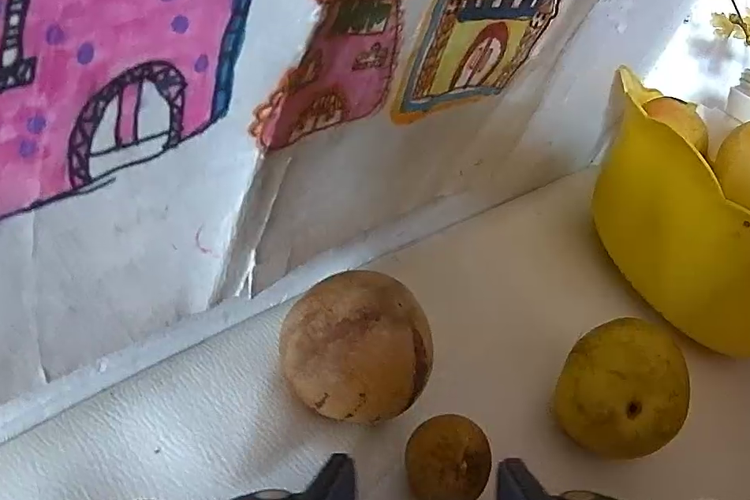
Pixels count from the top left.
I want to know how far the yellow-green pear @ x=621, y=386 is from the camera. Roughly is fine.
Approximately 20 cm.
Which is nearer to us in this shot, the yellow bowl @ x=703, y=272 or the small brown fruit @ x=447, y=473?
The small brown fruit.
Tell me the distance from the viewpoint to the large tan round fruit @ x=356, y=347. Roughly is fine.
Approximately 16 cm.
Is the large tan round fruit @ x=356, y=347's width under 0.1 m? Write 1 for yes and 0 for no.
1
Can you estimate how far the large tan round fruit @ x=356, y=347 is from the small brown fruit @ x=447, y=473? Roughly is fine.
Approximately 4 cm.
